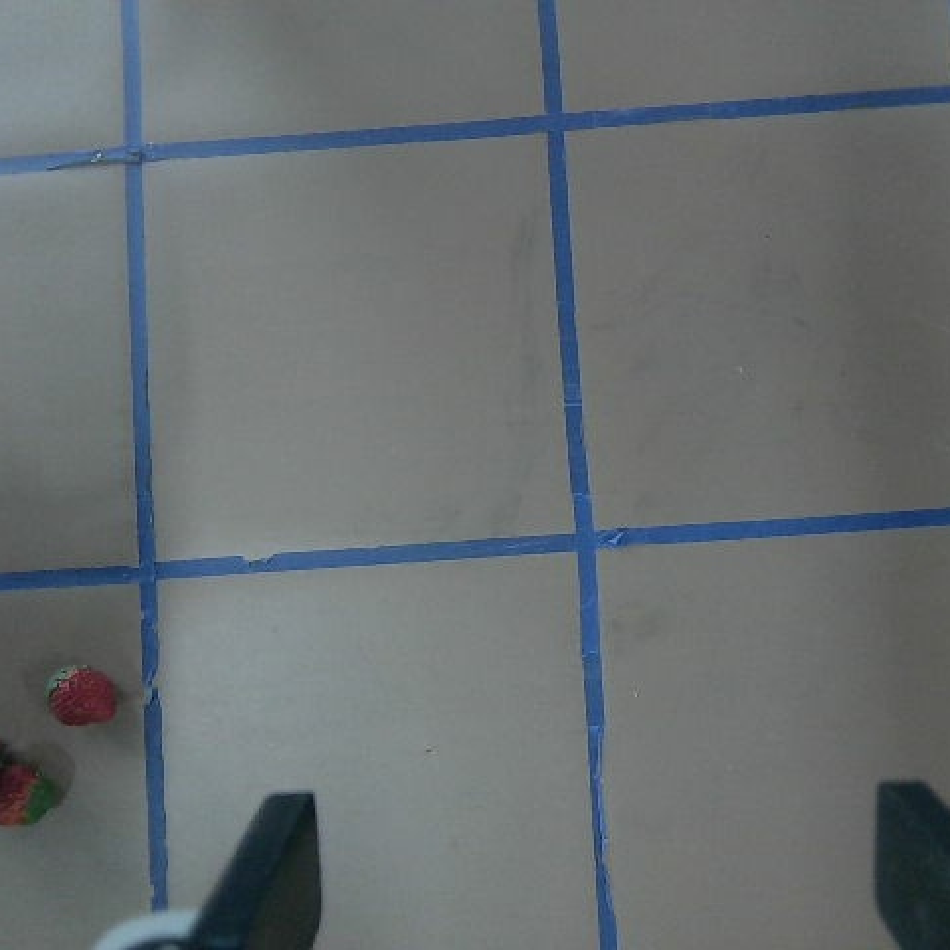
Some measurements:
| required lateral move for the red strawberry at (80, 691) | Left |
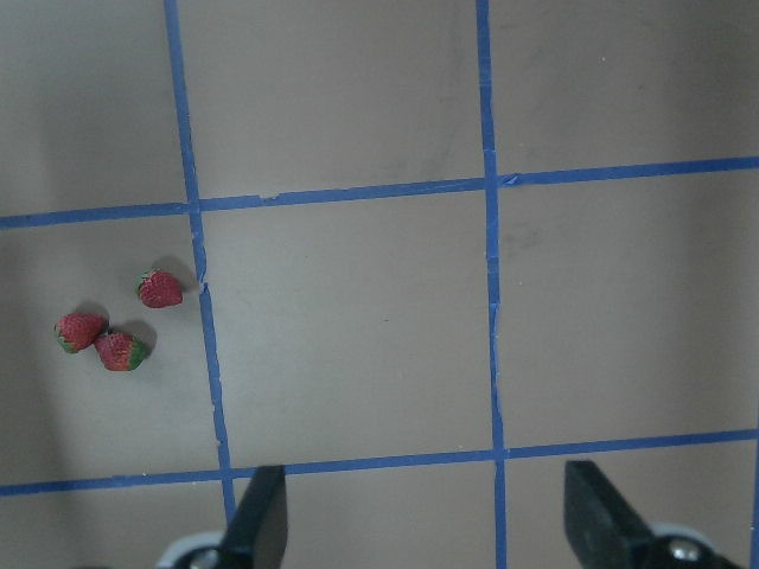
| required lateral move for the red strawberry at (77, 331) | Left |
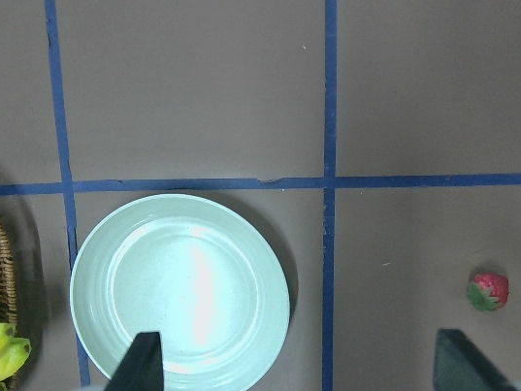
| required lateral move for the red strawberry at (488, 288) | Right |
